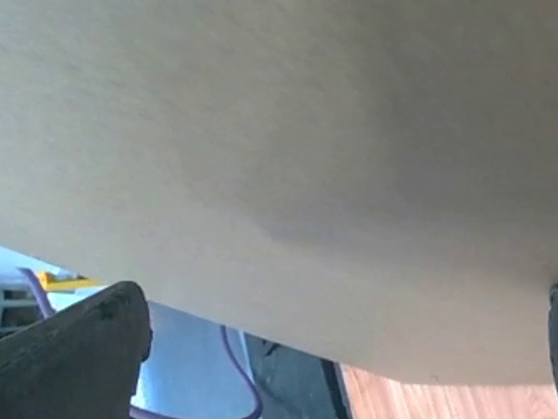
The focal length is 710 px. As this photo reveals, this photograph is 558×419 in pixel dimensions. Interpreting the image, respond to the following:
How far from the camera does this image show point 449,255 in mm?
133

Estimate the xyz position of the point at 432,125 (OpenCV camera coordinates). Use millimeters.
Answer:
(20, -11, 90)

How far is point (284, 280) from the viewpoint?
173 millimetres

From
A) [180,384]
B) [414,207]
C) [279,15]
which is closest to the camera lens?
[279,15]

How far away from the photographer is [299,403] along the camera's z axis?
0.54 meters

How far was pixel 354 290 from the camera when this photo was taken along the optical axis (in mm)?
168

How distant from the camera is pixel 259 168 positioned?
0.380 ft

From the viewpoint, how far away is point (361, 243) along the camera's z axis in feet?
0.45

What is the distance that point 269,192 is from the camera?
12.4 centimetres

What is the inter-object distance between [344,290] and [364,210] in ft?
0.17

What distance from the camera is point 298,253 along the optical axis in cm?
15.3

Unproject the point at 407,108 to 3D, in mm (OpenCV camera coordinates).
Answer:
(16, -13, 88)

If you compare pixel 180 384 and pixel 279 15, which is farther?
pixel 180 384

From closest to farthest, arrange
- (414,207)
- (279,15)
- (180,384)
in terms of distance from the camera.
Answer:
(279,15), (414,207), (180,384)

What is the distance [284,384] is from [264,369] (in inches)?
1.41

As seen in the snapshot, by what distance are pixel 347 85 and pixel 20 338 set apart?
6.6cm

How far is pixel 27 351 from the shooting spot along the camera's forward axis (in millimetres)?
108

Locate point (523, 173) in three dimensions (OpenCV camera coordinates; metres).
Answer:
(0.035, -0.005, 0.097)

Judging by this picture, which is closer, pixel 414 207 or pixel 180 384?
pixel 414 207

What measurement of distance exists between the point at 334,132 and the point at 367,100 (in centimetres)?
1.1

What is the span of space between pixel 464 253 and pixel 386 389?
32.3 centimetres

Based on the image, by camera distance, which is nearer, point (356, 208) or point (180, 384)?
point (356, 208)
